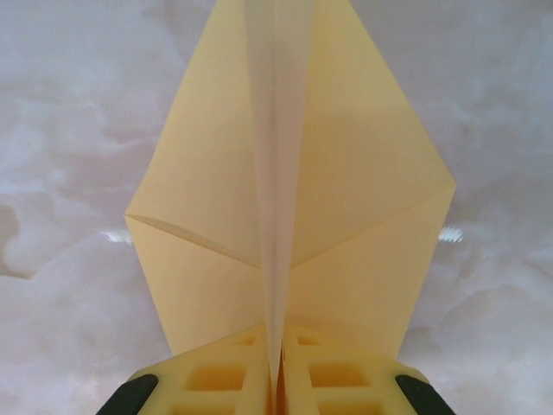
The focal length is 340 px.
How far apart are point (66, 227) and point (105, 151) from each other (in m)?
0.028

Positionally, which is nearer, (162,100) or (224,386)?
(224,386)

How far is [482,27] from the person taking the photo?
0.384ft

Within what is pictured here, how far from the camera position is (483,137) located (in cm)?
11.7

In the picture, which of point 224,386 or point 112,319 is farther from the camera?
point 112,319

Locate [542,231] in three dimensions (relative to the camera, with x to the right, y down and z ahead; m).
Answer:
(0.093, 0.007, 0.117)

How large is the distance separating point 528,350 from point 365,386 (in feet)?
0.293

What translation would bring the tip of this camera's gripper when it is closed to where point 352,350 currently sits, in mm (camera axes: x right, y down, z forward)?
(16, -5, -20)

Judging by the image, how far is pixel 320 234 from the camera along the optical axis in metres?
0.106

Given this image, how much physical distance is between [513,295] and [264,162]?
9.7 cm

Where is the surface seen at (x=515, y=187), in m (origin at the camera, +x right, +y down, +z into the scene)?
(0.083, -0.008, 0.117)

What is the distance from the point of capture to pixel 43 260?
11.0cm

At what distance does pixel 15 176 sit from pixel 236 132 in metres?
0.074

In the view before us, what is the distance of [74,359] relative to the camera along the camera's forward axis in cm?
11.1

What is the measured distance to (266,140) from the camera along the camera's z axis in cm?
10.7

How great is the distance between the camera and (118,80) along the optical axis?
0.112 meters

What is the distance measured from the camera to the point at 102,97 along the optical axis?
111mm

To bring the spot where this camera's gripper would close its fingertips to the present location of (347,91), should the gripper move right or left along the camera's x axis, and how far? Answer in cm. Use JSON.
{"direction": "right", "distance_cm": 2.2}

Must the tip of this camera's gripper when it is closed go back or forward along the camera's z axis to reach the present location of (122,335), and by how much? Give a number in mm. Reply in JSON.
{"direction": "forward", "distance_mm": 18}

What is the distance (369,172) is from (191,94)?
6.2 cm

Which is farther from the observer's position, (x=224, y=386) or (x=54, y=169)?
(x=54, y=169)

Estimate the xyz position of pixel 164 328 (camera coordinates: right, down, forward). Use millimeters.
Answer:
(-37, 39, 112)

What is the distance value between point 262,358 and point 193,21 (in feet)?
0.349

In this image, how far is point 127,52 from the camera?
11.2cm

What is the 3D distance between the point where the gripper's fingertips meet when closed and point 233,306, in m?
0.021
